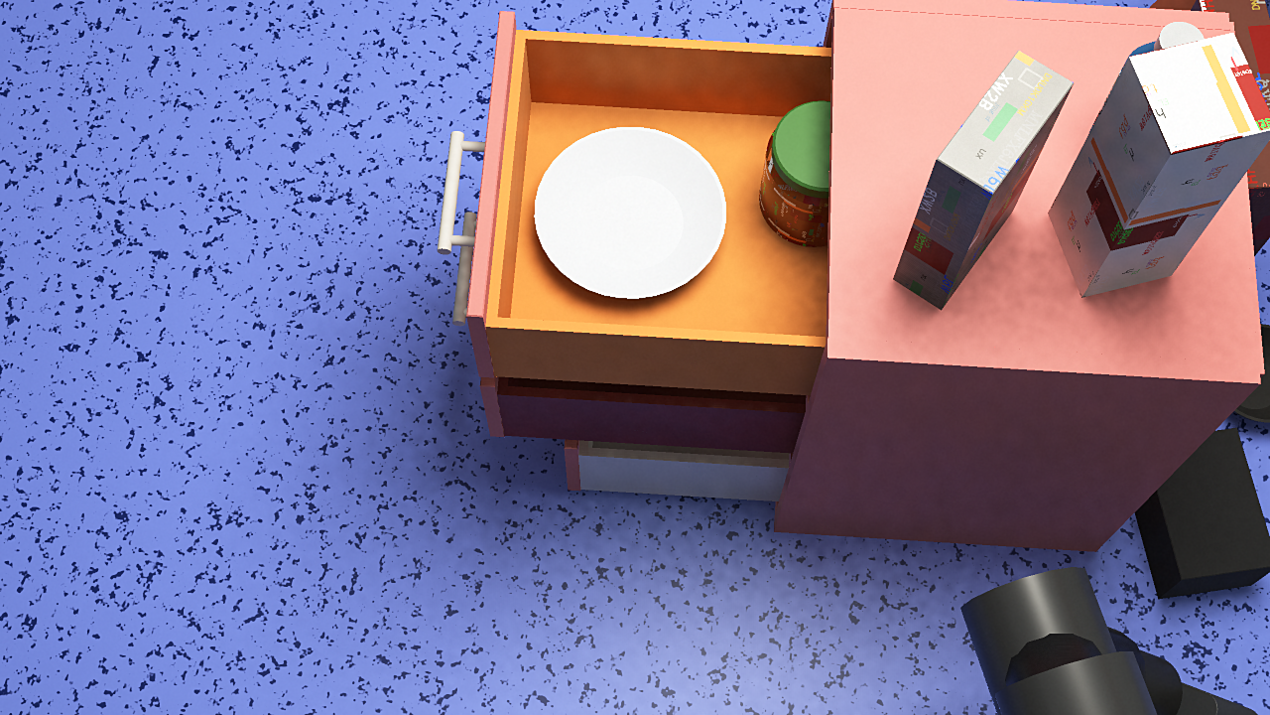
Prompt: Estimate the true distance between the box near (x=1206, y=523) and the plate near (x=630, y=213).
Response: 60cm

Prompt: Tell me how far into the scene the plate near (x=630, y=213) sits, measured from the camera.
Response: 136cm

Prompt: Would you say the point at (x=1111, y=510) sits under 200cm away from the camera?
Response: Yep

